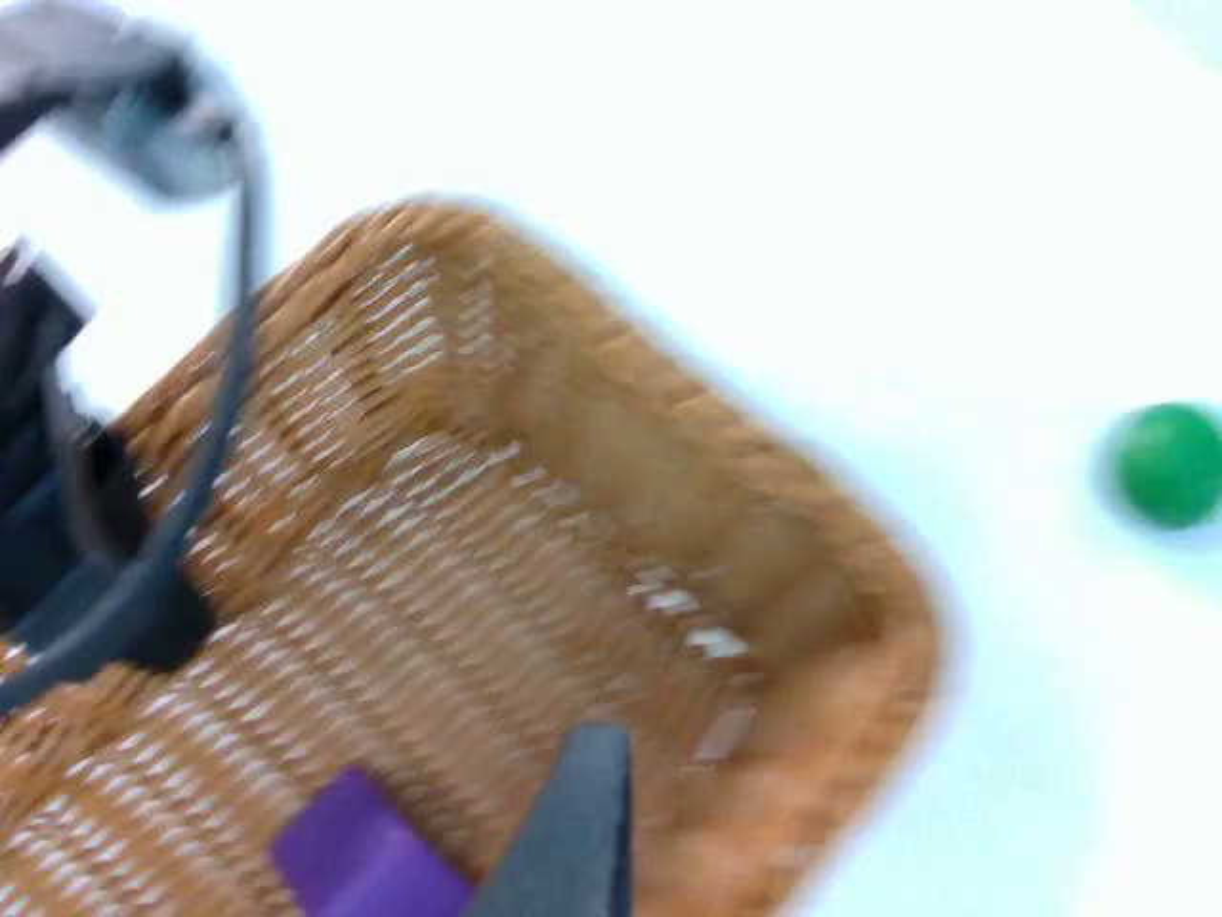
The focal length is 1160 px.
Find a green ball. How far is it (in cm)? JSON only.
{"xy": [1169, 457], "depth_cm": 39.3}
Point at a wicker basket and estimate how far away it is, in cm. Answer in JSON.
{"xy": [493, 530], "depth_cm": 41.4}
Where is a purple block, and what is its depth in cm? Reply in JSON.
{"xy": [350, 858], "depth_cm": 35.4}
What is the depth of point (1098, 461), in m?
0.428
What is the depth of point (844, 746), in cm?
28.6
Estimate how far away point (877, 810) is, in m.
0.380
